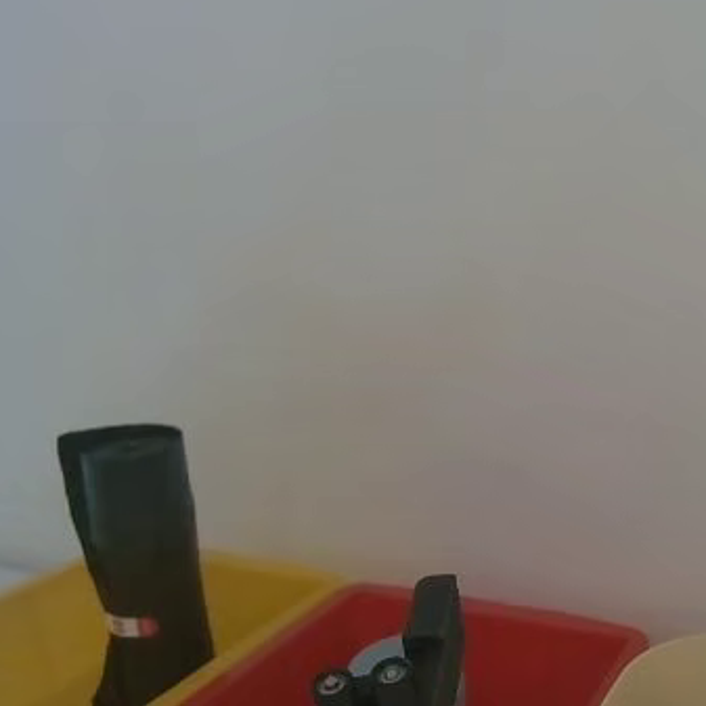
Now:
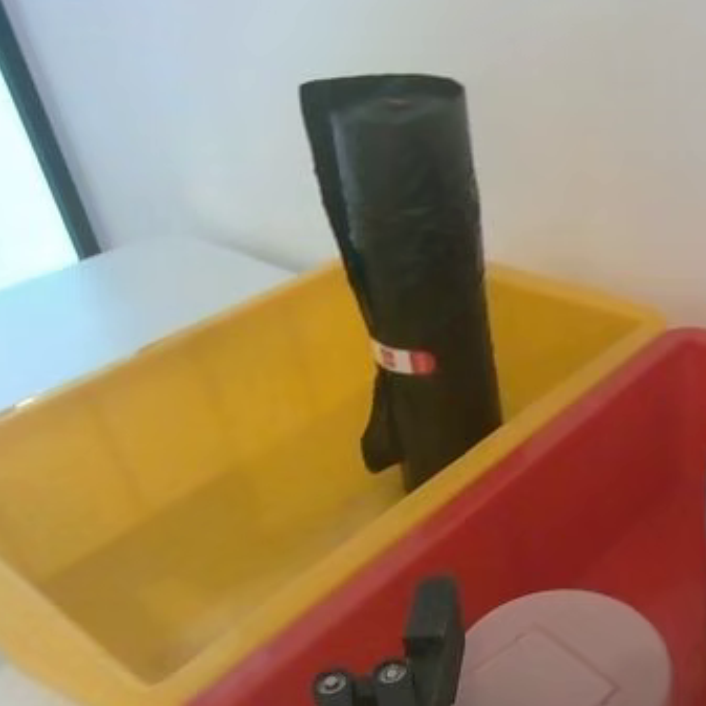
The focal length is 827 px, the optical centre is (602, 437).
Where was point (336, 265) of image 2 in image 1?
[76, 562]
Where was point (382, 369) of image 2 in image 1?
[113, 636]
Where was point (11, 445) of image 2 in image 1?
out of view
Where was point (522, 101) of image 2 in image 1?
[234, 431]
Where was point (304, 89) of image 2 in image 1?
[61, 438]
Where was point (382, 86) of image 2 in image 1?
[121, 435]
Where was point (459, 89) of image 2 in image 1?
[179, 432]
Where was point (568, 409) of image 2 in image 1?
[260, 646]
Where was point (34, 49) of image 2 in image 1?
out of view
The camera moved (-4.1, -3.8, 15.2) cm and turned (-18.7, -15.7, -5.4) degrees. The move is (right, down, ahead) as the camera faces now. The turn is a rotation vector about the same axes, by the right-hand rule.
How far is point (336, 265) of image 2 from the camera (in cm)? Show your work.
Same point in image 1: (76, 562)
Lens distortion: too large to triangulate
Estimated depth ≈ 40.3 cm
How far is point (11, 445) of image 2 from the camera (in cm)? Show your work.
Same point in image 1: out of view, so can't triangulate
Estimated depth ≈ 30.1 cm
